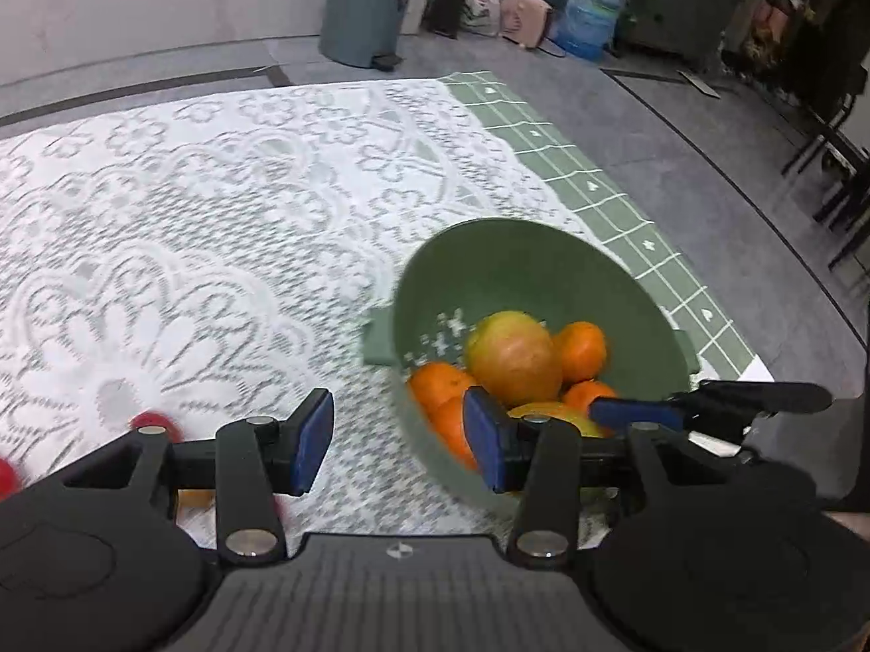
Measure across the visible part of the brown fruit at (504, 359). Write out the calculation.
Real size ≈ 5.5 cm
Edges: (467, 366), (555, 351)
Size in pixels = √((555 - 467)² + (366 - 351)²) = 89 px
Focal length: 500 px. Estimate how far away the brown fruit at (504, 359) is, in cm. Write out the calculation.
Distance from the camera = focal length × real size / size in pixels = 500 × 5.5 / 89 = 30.9 cm
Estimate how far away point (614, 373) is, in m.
0.326
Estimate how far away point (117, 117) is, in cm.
42.0
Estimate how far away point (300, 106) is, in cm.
49.3
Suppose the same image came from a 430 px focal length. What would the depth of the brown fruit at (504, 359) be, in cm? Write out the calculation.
Distance from the camera = focal length × real size / size in pixels = 430 × 5.5 / 89 = 26.6 cm
